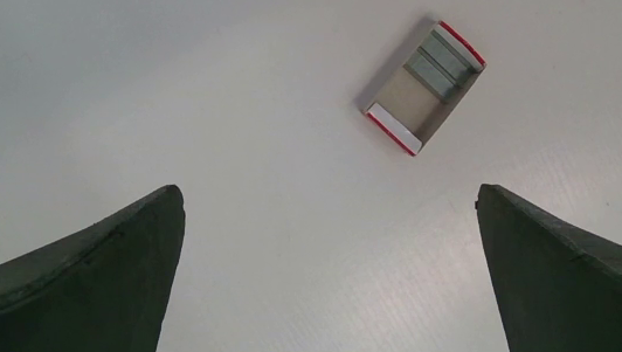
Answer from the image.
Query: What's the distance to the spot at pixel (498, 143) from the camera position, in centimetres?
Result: Approximately 29.5 centimetres
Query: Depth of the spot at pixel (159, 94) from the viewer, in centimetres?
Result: Approximately 26.1 centimetres
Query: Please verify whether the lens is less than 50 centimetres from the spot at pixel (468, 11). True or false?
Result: True
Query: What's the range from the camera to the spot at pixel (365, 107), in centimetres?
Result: Approximately 27.9 centimetres
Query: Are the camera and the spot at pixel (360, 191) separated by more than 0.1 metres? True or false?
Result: True
